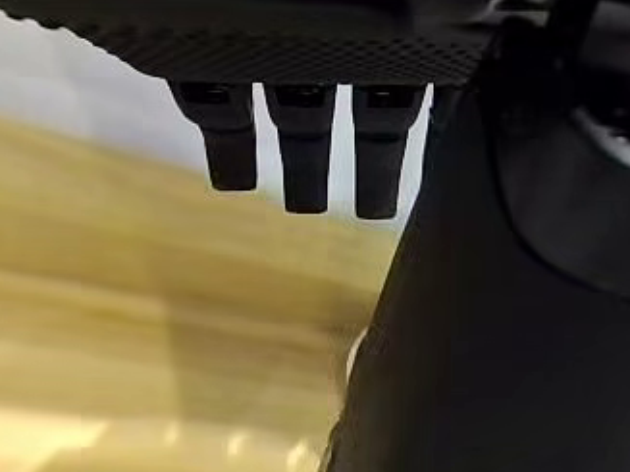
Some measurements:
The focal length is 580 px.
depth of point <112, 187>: 30.8 cm
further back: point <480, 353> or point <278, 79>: point <278, 79>
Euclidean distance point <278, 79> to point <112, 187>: 23.7 cm
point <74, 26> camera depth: 6.4 cm
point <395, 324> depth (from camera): 7.0 cm
